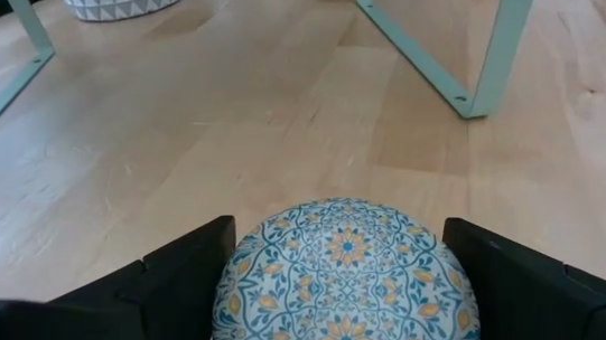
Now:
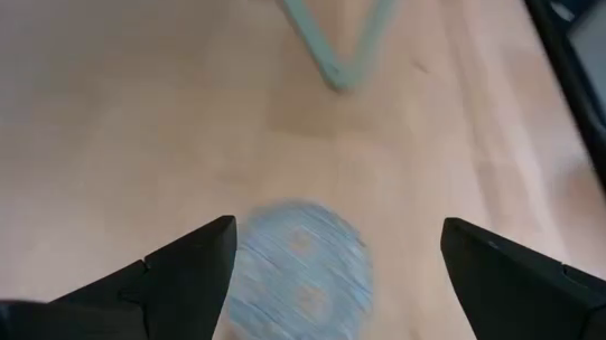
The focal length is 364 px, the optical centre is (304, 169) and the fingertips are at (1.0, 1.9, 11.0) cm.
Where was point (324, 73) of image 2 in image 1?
[448, 103]
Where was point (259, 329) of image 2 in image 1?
out of view
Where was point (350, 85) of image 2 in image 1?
[482, 112]
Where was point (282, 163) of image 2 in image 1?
[391, 199]
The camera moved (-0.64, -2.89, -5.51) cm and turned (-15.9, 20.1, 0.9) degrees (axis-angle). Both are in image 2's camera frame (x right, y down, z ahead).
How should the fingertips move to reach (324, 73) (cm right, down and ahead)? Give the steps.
Same point in image 1: (448, 103)
Lens distortion: small
Corrected for the turn = (448, 103) rotated by (15.9, -20.1, -0.9) degrees = (317, -3)
Parallax in y = -3 - 73 = -76 px
Pixels from centre = -3 - 169 = -172 px
Depth = (focal length * move down - pixels from centre * move ahead) / parallax = (364 * (-2.89) - (-172) * (-5.51)) / (-76) = (-1051.96 - 947.72) / (-76) = -1999.68 / (-76) = 26.3 cm
Right of the camera = (x - centre x) * depth / focal length = (324 - 304) * 26.3 / 364 = 1.4 cm
Down from the camera = (y - centre y) * depth / focal length = (73 - 169) * 26.3 / 364 = -6.9 cm
Offset = (right, down, depth) - fingertips = (1.4, -6.9, 26.3) - (1.0, 1.9, 11.0) = (0.4, -8.8, 15.3) cm
Between the fingers? no
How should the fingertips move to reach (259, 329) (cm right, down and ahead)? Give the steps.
Same point in image 1: out of view, so can't triangulate
Estimated depth ~ 16.3 cm
Right of the camera = (x - centre x) * depth / focal length = (259 - 304) * 16.3 / 364 = -2.0 cm
Down from the camera = (y - centre y) * depth / focal length = (329 - 169) * 16.3 / 364 = 7.2 cm
Offset = (right, down, depth) - fingertips = (-2.0, 7.2, 16.3) - (1.0, 1.9, 11.0) = (-3.0, 5.3, 5.3) cm
Between the fingers? no
